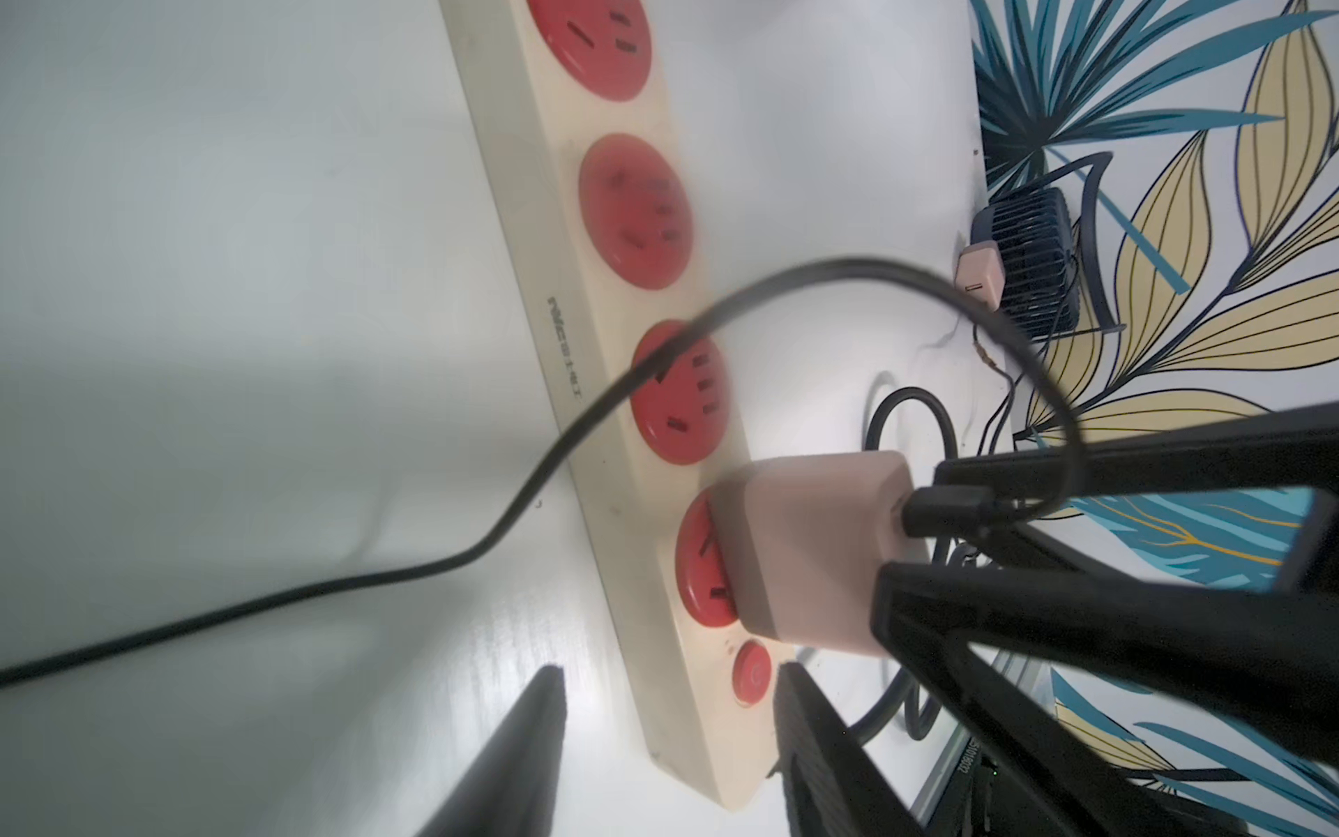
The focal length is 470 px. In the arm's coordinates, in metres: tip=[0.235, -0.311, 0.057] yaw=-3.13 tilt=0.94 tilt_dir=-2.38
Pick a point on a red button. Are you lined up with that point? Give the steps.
Red button: at (752, 674)
Where the gripper would land if lowered vertically: (554, 630)
Offset right in the picture: about 0.048 m
Offset up in the picture: about -0.015 m
Picture right, in the arm's axes = (cos(yaw), sin(yaw)) = (cos(-3.13), sin(-3.13)) = (-1.000, -0.012)
Picture up, in the arm's axes = (-sin(yaw), cos(yaw)) = (0.012, -1.000)
Move = offset right * picture right + offset up * picture up = 0.048 * (-1.000, -0.012) + (-0.015) * (0.012, -1.000) = (-0.048, 0.014) m
Target = tip + move = (0.235, -0.311) + (-0.048, 0.014) = (0.187, -0.297) m
Length of the move = sqrt((-0.048)^2 + 0.014^2) = 0.050 m
Lined up (within 0.02 m)? 0.050 >= 0.02, so no
